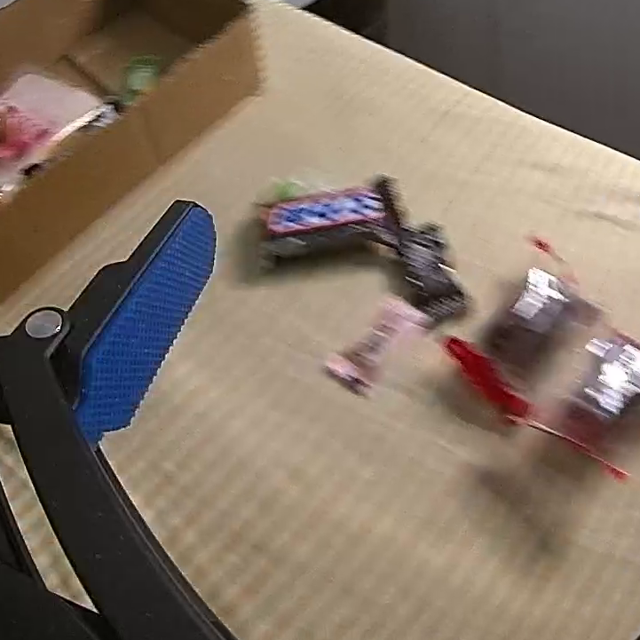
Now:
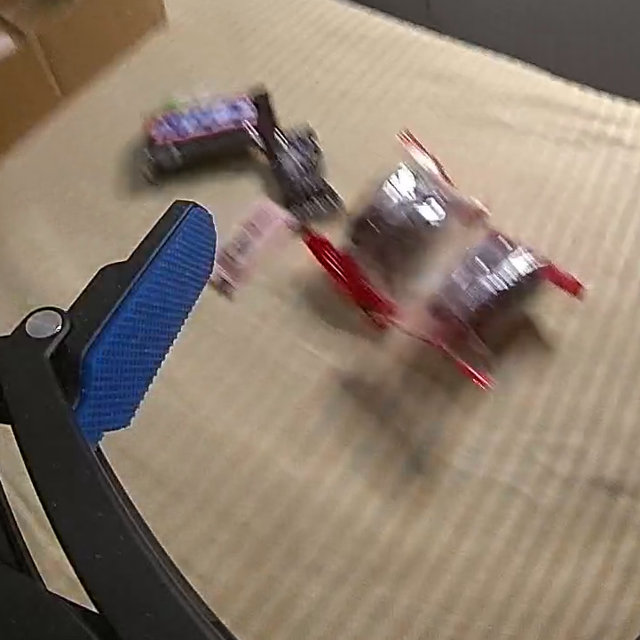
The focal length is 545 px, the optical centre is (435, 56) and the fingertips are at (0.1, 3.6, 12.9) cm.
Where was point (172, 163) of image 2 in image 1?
[291, 252]
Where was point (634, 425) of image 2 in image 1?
out of view
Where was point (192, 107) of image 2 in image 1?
[313, 198]
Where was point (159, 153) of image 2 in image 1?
[278, 243]
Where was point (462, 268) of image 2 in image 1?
[589, 369]
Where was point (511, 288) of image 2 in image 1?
out of view
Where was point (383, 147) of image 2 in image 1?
[505, 244]
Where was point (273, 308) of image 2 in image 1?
[407, 407]
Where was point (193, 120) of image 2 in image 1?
[315, 211]
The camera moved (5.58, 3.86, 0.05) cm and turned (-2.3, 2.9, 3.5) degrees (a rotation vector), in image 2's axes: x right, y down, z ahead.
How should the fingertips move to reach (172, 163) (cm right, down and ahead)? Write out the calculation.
Match in image 1: (291, 252)
Lens distortion: too large to triangulate
Estimated depth ≈ 25.4 cm
Right of the camera ≈ -13.6 cm
Down from the camera ≈ 5.6 cm
Offset = (right, down, depth) − fingertips = (-13.6, 5.6, 25.4) − (0.1, 3.6, 12.9) = (-13.7, 2.0, 12.5) cm
Between the fingers? no
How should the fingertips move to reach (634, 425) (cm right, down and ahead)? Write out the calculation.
Match in image 1: out of view, so can't triangulate
Estimated depth ≈ 17.0 cm
Right of the camera ≈ 8.0 cm
Down from the camera ≈ 14.8 cm
Offset = (right, down, depth) − fingertips = (8.0, 14.8, 17.0) − (0.1, 3.6, 12.9) = (7.9, 11.2, 4.1) cm
Between the fingers? no
